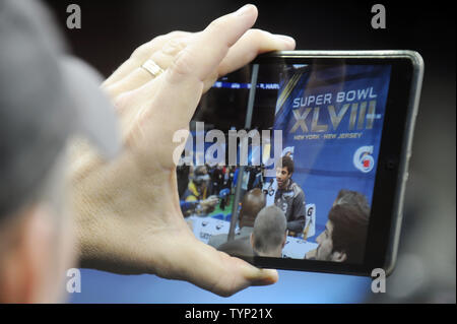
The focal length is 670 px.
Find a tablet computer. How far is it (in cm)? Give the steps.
Position in the image: (304, 158)
Opposite edges: (198, 238), (421, 73)
Size in pixels = √((421 - 198)² + (238 - 73)²) = 277 px
Actual size ≈ 19.0 cm
Depth = focal length · actual size / size in pixels = 670 · 19.0 / 277 = 46.0 cm
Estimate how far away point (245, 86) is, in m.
0.47
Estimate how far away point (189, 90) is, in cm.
43.8
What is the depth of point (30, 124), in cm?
23.7
